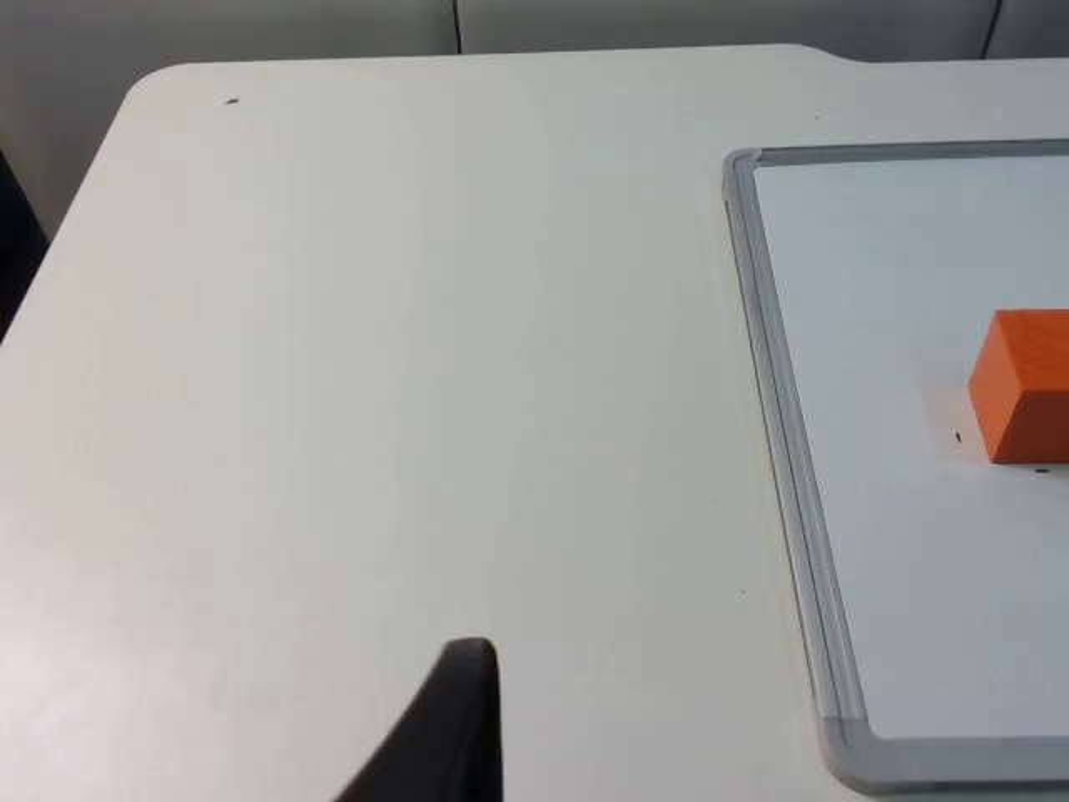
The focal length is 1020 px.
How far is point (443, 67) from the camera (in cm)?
73.7
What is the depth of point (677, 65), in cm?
72.7
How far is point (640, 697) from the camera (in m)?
0.410
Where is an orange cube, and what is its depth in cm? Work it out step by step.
Location: (1028, 386)
Opposite edges: (1018, 309), (1018, 463)
Apparent span = 463 - 309 = 154 px
Real span ≈ 7.0 cm
Distance from the camera = focal length * real span / apparent span = 1020 * 7.0 / 154 = 46.4 cm
